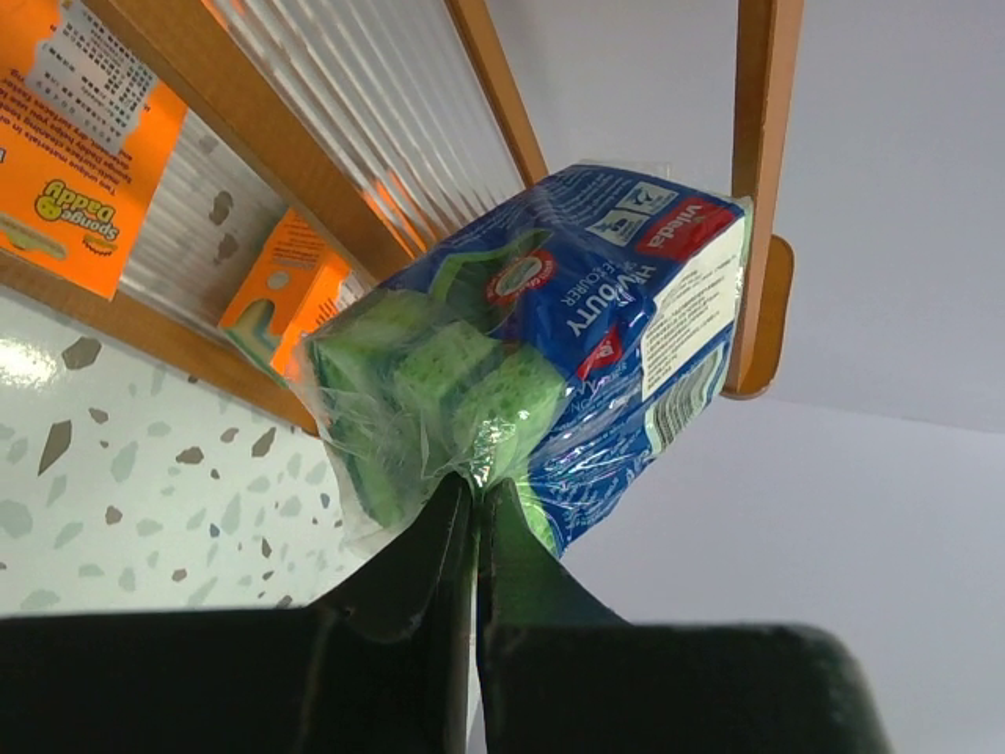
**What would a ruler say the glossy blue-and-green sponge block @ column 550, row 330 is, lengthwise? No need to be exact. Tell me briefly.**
Taking its longest dimension, the glossy blue-and-green sponge block @ column 550, row 330 measures about 0.13m.

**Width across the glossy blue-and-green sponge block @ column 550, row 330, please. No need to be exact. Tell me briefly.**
The physical width of the glossy blue-and-green sponge block @ column 550, row 330 comes out to 0.09m.

